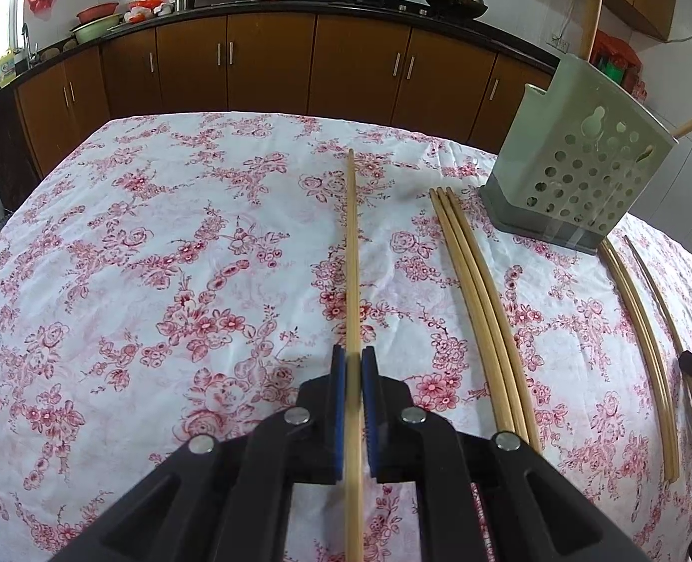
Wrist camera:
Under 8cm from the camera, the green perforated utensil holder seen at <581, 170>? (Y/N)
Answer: N
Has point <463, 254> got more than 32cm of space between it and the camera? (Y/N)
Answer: N
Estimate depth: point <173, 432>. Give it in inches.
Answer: 3.8in
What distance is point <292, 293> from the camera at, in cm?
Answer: 14.8cm
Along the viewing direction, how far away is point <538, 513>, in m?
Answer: 0.040m
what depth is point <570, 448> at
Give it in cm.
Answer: 10.9cm
